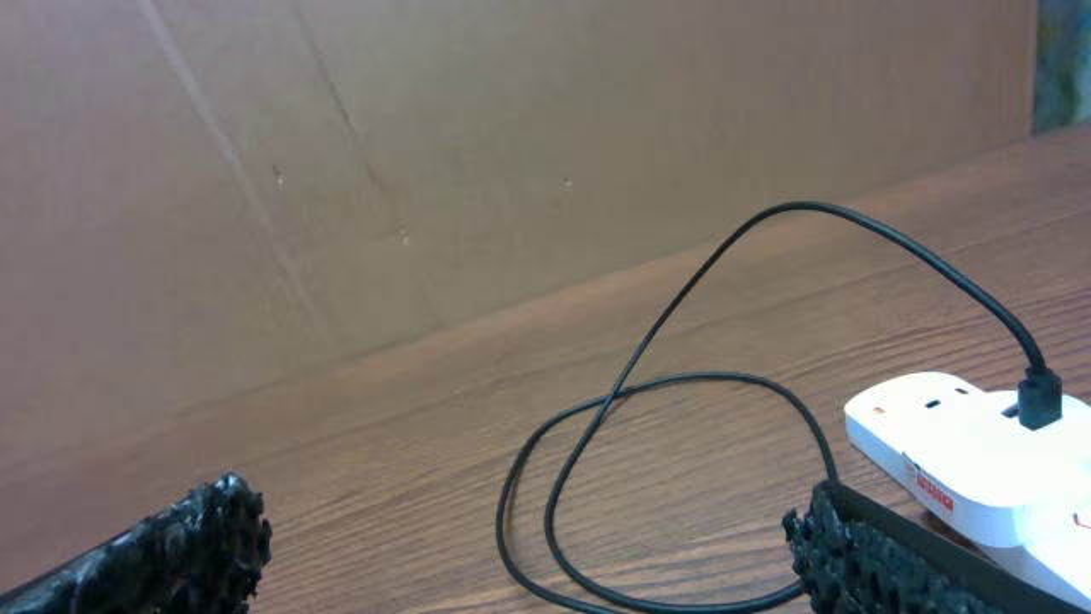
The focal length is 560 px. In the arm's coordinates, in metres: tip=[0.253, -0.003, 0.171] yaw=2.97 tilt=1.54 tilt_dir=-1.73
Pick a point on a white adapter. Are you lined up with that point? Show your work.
White adapter: at (998, 476)
Spot straight below the gripper: below the picture
Error right in the picture ≈ 0.139 m
Error up in the picture ≈ 0.091 m
Picture right, in the arm's axes = (cos(yaw), sin(yaw)) = (cos(2.97), sin(2.97)) = (-0.985, 0.171)
Picture up, in the arm's axes = (-sin(yaw), cos(yaw)) = (-0.171, -0.985)
Move = error right × picture right + error up × picture up = 0.139 × (-0.985, 0.171) + 0.091 × (-0.171, -0.985) = (-0.152, -0.066) m
Goal = tip + move = (0.253, -0.003) + (-0.152, -0.066) = (0.101, -0.069) m
Length of the move = √((-0.152)² + (-0.066)²) = 0.166 m
Lined up (within 0.02 m)? 0.166 ≥ 0.02, so no
